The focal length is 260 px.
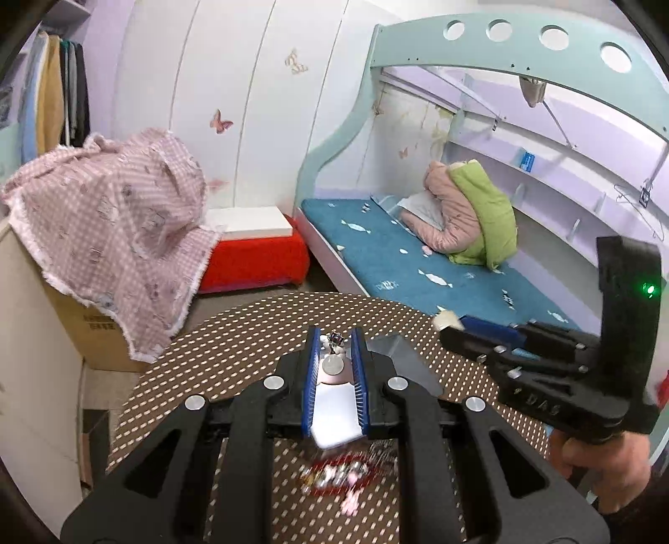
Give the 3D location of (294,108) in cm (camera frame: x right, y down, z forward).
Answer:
(-21.8, -87.7, 118.8)

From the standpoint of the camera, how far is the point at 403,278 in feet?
3.430

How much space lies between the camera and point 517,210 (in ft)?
4.375

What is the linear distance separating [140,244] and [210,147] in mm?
794

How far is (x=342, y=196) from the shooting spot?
65.22 inches

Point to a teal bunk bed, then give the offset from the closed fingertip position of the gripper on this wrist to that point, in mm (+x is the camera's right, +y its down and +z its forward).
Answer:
(418, 268), offset (388, -39, 1012)

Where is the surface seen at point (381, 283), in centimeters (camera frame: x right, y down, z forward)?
(17.9, 5.4, 97.9)

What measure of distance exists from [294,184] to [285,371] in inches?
59.49

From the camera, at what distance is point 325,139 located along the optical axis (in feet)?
4.512

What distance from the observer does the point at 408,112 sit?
57.36 inches

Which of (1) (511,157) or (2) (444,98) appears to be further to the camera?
(2) (444,98)

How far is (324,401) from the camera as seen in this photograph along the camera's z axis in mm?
195

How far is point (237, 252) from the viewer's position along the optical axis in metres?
1.163

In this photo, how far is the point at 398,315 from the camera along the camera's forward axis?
41.5cm

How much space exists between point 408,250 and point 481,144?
3.582 feet

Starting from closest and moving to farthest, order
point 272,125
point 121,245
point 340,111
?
point 121,245, point 272,125, point 340,111

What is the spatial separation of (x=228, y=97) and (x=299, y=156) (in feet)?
1.797

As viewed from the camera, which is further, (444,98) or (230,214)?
(444,98)
